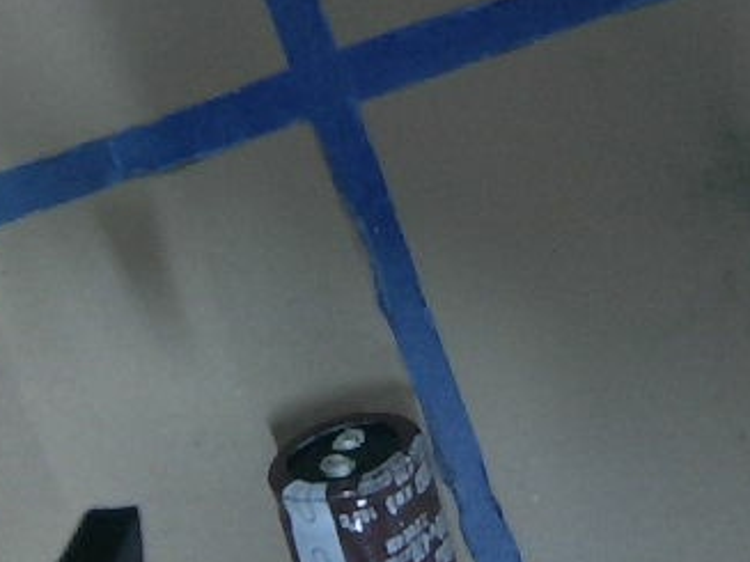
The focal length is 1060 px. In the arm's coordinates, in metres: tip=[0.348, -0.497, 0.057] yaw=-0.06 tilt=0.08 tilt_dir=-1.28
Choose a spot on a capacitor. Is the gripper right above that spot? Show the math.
Capacitor: at (365, 526)
Where the gripper would land: (430, 384)
Error right in the picture ≈ -0.014 m
Error up in the picture ≈ -0.015 m
Picture right, in the arm's axes = (cos(yaw), sin(yaw)) = (cos(-0.06), sin(-0.06)) = (0.998, -0.060)
Picture up, in the arm's axes = (-sin(yaw), cos(yaw)) = (0.060, 0.998)
Move = error right × picture right + error up × picture up = -0.014 × (0.998, -0.060) + (-0.015) × (0.060, 0.998) = (-0.015, -0.014) m
New position = tip + move = (0.348, -0.497) + (-0.015, -0.014) = (0.333, -0.511) m
Length of the move = √((-0.015)² + (-0.014)²) = 0.021 m
Lined up (within 0.02 m)? 0.021 ≥ 0.02, so no
